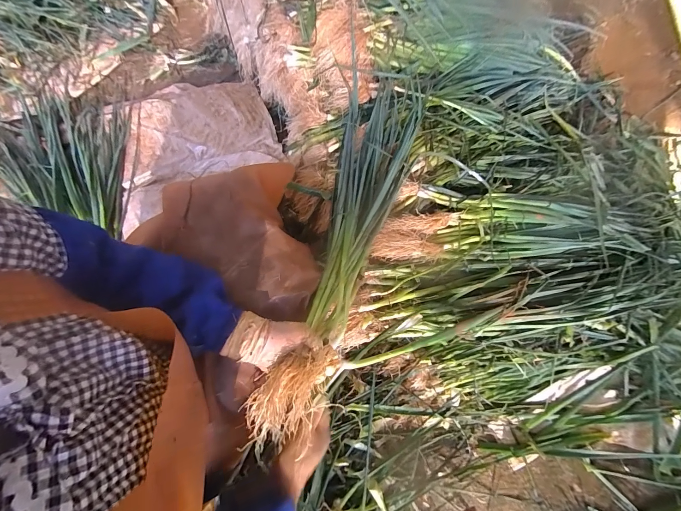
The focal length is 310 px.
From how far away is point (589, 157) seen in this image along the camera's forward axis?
840 mm

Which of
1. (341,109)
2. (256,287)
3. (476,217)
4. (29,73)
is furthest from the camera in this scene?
(29,73)

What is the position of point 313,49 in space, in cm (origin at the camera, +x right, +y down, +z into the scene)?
(-6.7, -50.3, 74.6)

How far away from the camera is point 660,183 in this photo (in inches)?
37.00

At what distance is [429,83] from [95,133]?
3.224 ft

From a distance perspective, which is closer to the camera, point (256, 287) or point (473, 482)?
point (256, 287)

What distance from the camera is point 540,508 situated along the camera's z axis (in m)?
0.722

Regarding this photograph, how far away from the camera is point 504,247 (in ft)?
2.318

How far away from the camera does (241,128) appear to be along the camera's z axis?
0.917 metres

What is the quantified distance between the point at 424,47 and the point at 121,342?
87.3 cm

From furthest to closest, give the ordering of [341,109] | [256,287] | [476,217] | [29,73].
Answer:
[29,73], [341,109], [476,217], [256,287]

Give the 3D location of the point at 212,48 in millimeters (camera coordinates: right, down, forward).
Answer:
(-445, -722, 1063)

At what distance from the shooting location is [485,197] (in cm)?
68.8

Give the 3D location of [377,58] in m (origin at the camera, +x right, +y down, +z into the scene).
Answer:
(0.091, -0.485, 0.752)

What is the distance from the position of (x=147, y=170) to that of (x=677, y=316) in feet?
4.804

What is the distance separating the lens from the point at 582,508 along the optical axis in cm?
71.4

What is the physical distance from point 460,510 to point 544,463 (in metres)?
0.236

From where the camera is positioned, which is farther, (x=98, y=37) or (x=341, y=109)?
(x=98, y=37)

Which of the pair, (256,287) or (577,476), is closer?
(256,287)

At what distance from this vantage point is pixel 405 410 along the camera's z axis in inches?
28.64

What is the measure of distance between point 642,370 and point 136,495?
1.037 meters

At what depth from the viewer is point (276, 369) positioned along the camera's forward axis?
1.354ft

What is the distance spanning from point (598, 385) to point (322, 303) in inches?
30.13
